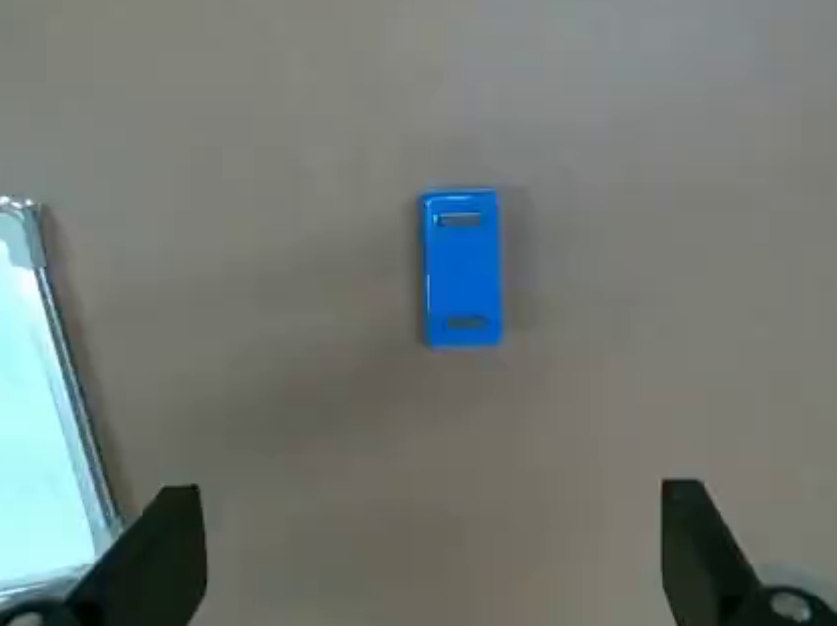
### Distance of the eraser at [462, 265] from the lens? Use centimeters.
I'd say 53.8 cm.

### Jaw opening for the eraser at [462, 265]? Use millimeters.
The eraser at [462, 265]: about 55 mm.

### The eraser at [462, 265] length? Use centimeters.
11.2 cm or so.

